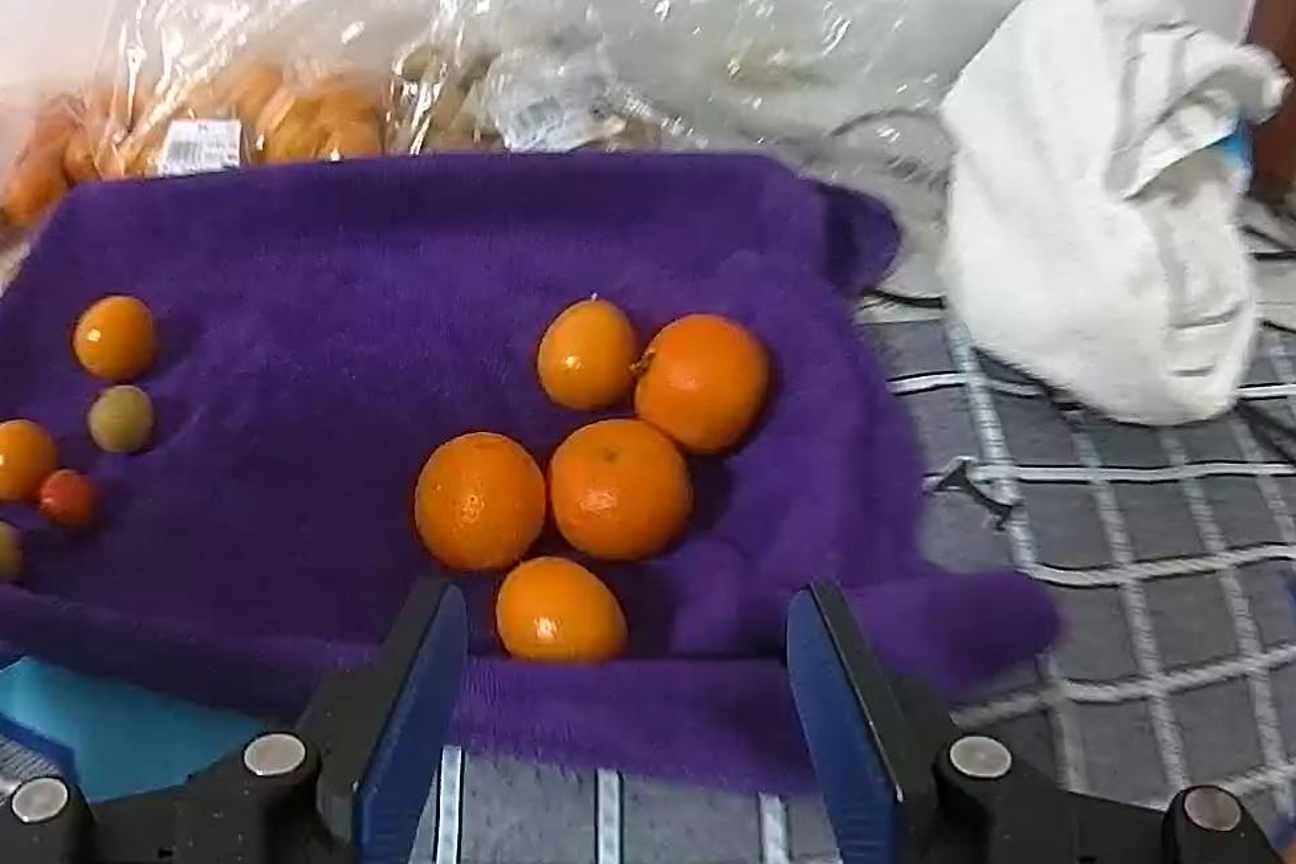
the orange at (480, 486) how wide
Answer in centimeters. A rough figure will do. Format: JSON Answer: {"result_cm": 4}
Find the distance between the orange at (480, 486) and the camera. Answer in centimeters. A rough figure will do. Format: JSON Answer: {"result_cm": 22}
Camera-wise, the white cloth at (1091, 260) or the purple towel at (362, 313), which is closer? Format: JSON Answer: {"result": "white cloth"}
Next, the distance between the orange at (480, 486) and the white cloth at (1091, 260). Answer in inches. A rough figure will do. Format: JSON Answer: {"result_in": 8}
